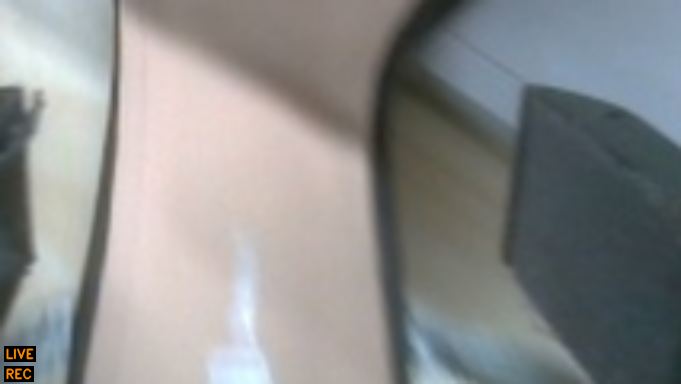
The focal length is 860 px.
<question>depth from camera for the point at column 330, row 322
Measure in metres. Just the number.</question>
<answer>0.133</answer>
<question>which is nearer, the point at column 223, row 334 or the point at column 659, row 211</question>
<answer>point at column 659, row 211</answer>
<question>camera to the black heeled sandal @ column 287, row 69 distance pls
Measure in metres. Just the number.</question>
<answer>0.142</answer>
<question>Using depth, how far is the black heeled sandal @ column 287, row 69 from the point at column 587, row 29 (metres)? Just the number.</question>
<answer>0.071</answer>
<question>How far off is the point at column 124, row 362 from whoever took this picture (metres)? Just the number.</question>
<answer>0.129</answer>
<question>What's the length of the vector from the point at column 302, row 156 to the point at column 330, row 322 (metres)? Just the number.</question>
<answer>0.026</answer>
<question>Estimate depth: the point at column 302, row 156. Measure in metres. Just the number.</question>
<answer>0.138</answer>
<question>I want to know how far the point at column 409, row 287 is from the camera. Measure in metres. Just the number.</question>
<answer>0.183</answer>
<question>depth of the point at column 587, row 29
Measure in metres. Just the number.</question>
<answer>0.181</answer>
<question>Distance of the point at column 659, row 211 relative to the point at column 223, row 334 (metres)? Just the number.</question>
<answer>0.070</answer>
